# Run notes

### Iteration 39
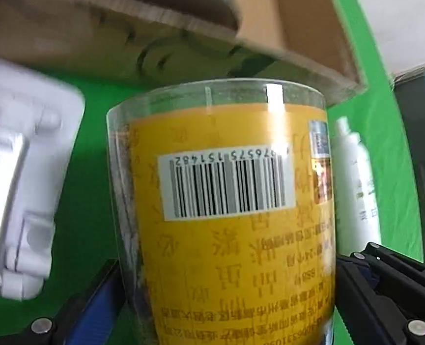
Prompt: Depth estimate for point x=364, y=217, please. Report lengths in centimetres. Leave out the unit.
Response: 28.2

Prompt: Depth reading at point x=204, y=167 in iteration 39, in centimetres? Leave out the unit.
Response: 8.0

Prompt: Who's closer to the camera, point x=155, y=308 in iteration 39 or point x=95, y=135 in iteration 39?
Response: point x=155, y=308 in iteration 39


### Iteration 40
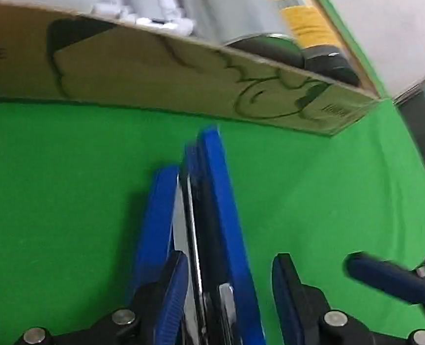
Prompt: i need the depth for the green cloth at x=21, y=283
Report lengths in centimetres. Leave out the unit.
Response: 12.3

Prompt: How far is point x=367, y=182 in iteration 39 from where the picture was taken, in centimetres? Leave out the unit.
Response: 29.4

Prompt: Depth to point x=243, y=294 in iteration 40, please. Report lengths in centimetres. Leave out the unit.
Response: 11.9

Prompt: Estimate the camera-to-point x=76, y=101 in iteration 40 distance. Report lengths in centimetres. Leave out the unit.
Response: 18.0

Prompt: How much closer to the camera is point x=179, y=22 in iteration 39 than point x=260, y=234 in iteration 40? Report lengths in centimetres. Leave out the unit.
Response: 10.7

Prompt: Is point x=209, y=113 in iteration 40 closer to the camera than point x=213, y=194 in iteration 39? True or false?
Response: false

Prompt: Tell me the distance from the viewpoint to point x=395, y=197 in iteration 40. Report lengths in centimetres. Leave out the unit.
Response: 40.4

